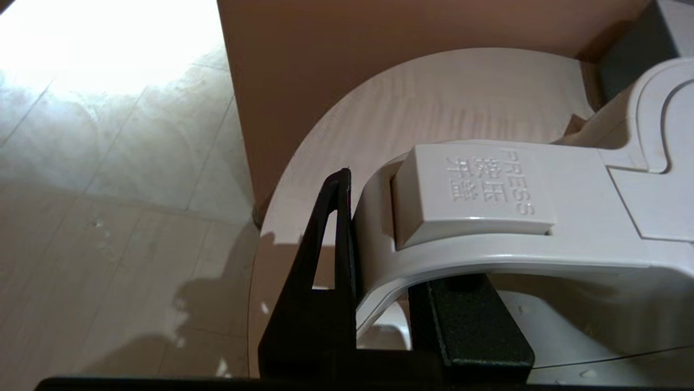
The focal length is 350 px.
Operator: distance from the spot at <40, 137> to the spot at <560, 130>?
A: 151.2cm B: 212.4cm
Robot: A
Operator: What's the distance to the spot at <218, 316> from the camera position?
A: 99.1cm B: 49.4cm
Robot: A
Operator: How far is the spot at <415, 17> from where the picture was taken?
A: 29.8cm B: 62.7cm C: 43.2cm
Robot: C
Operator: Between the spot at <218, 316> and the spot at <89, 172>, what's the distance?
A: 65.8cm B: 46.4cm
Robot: A
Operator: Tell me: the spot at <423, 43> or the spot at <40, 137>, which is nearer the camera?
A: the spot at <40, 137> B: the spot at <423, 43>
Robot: B
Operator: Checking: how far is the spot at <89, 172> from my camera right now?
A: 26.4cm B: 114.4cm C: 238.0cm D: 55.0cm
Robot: B
